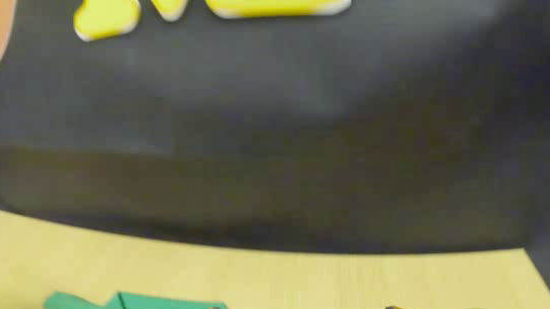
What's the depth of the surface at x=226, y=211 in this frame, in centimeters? 41.8
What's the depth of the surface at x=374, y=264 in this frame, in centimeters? 40.3
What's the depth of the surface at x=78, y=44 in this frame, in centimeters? 33.7
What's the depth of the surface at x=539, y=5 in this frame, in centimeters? 21.0
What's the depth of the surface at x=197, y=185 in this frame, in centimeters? 39.9
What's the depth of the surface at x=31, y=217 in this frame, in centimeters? 52.0
